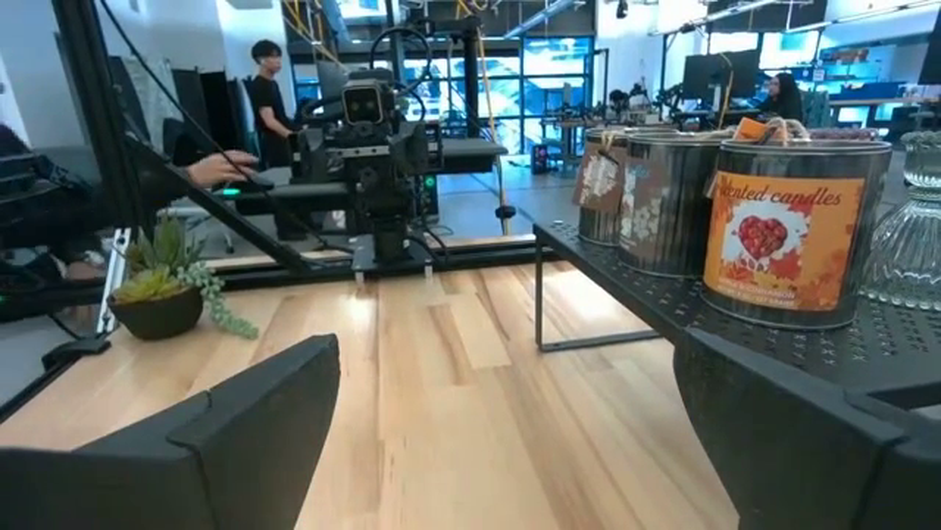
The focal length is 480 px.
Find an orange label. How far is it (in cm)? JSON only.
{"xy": [782, 228], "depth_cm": 23.3}
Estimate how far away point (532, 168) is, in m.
4.700
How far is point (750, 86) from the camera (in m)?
4.111
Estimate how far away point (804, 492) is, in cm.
7.2
